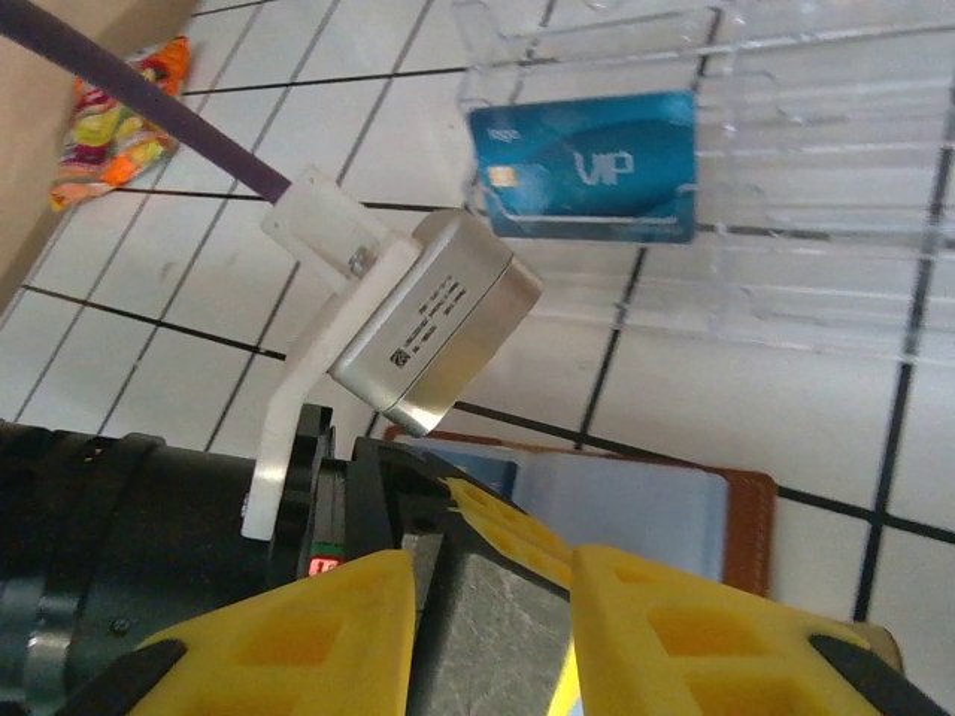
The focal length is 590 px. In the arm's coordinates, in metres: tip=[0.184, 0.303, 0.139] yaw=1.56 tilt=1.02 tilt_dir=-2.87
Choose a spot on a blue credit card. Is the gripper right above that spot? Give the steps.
Blue credit card: pixel (602, 167)
Where the gripper would land: (653, 631)
Offset right in the picture ≈ 0.016 m, ignoring height (the point only appears left of the landing spot because of the viewpoint)
Offset up in the picture ≈ 0.151 m
Picture right, in the arm's axes = (cos(yaw), sin(yaw)) = (cos(1.56), sin(1.56)) = (0.011, 1.000)
Picture up, in the arm's axes = (-sin(yaw), cos(yaw)) = (-1.000, 0.011)
Move = offset right × picture right + offset up × picture up = 0.016 × (0.011, 1.000) + 0.151 × (-1.000, 0.011) = (-0.151, 0.018) m
Target = tip + move = (0.184, 0.303) + (-0.151, 0.018) = (0.033, 0.321) m
Distance to move = √((-0.151)² + 0.018²) = 0.152 m
Lined up (within 0.02 m)? 0.152 ≥ 0.02, so no
